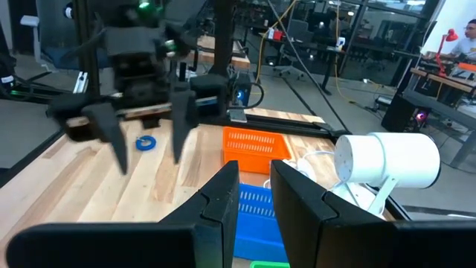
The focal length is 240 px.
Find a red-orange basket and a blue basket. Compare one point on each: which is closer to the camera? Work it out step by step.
Red-orange basket: pixel (265, 145), depth ≈ 63.0 cm
Blue basket: pixel (258, 241), depth ≈ 32.4 cm
Comparison: 32.4 < 63.0
Answer: blue basket
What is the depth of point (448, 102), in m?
3.02
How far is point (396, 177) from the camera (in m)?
0.43
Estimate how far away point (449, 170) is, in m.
2.72
